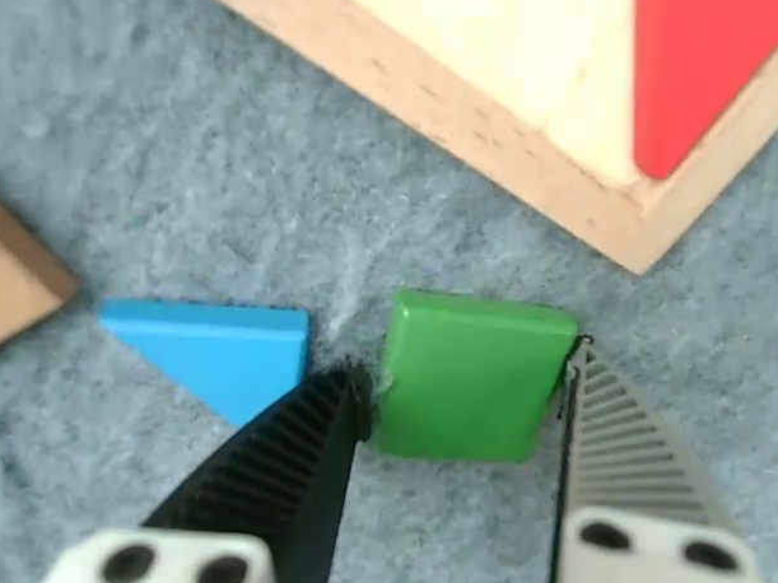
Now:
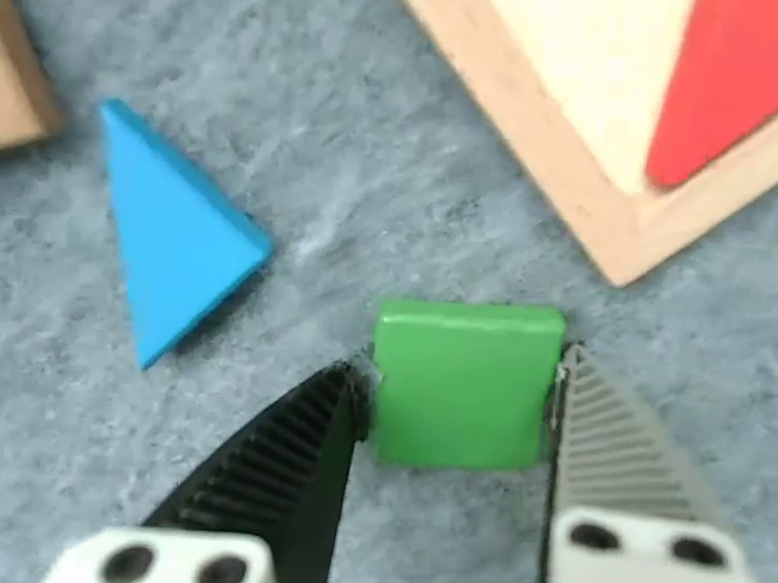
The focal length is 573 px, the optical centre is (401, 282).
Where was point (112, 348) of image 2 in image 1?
[188, 448]
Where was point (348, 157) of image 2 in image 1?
[346, 230]
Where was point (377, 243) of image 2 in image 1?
[397, 295]
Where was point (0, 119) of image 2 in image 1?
[20, 304]
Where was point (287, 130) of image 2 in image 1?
[282, 225]
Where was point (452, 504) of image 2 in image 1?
[533, 490]
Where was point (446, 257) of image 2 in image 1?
[465, 288]
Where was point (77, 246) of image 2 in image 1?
[125, 377]
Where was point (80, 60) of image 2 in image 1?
[71, 221]
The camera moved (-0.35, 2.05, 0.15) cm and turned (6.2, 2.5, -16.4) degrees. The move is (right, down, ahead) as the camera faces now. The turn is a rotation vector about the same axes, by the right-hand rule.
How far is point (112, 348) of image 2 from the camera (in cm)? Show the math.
In image 1: (188, 448)
Lens distortion: small
Without the rotation = (188, 448) rotated by (-6.2, -2.5, 16.4) degrees = (102, 445)
Disparity in y = 445 - 348 = 97 px
Pixels from centre = 445 - 282 = 163 px
Depth = (focal length * move down - pixels from centre * move ahead) / disparity = (573 * 2.05 - 163 * 0.15) / 97 = (1174.65 - 24.45) / 97 = 1150.2 / 97 = 11.9 cm
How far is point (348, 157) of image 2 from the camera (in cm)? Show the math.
In image 1: (346, 230)
Lens distortion: small
Without the rotation = (346, 230) rotated by (-6.2, -2.5, 16.4) degrees = (329, 274)
Disparity in y = 274 - 157 = 117 px
Pixels from centre = 274 - 282 = -8 px
Depth = (focal length * move down - pixels from centre * move ahead) / disparity = (573 * 2.05 - (-8) * 0.15) / 117 = (1174.65 - (-1.2)) / 117 = 1175.85 / 117 = 10.0 cm
